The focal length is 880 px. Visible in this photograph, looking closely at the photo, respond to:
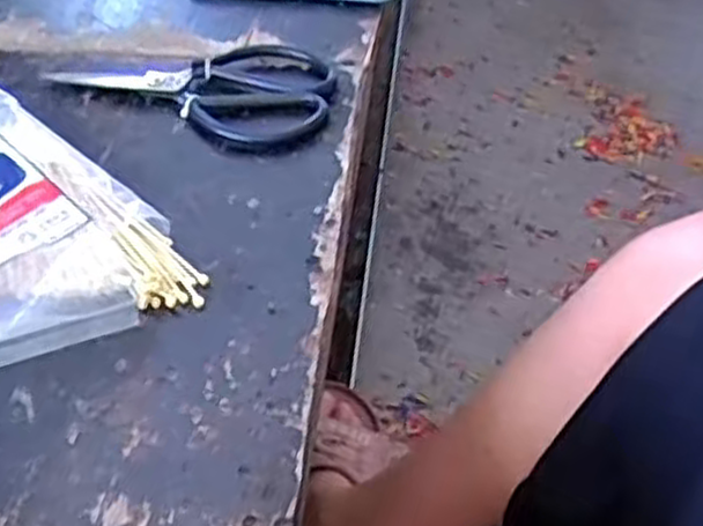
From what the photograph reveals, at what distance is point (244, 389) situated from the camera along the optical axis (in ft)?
1.39

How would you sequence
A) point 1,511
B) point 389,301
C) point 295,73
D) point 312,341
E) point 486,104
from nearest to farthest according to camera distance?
point 1,511
point 312,341
point 295,73
point 389,301
point 486,104

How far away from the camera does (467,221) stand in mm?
1262

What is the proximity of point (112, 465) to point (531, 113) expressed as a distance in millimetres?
1131

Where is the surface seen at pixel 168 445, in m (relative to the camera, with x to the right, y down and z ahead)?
(-0.085, 0.085, 0.404)

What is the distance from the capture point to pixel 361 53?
0.60m

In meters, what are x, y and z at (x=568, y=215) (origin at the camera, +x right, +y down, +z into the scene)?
(0.302, -0.068, 1.266)

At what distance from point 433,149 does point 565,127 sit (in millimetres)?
214

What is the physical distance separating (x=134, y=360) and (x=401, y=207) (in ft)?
2.84

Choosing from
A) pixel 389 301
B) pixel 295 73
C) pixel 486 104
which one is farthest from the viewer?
pixel 486 104

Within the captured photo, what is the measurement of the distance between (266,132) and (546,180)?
2.721ft

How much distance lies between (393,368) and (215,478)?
713 millimetres

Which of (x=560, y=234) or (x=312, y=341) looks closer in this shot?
(x=312, y=341)

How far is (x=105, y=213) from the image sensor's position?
1.617 ft

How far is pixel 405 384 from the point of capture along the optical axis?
1.09 meters

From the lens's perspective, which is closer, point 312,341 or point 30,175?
point 312,341

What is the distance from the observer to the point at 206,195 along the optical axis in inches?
20.31

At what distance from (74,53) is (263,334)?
29.5cm

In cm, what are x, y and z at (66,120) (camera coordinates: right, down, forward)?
(-19.1, -9.5, 56.7)

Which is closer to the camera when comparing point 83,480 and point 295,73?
point 83,480

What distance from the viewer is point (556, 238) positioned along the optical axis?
1239 millimetres

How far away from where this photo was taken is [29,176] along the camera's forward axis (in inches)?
19.46

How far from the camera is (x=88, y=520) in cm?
38.0
